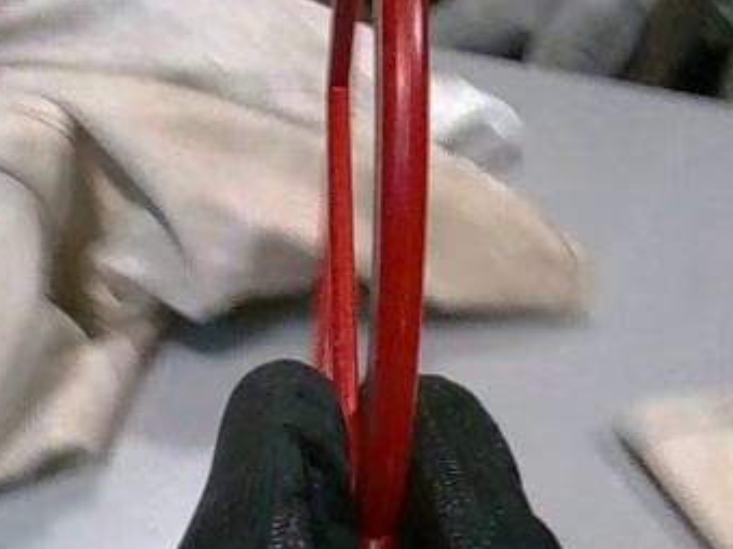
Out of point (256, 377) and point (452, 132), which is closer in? Point (256, 377).
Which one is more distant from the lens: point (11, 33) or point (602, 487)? Point (11, 33).
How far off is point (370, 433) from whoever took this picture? 74 mm.
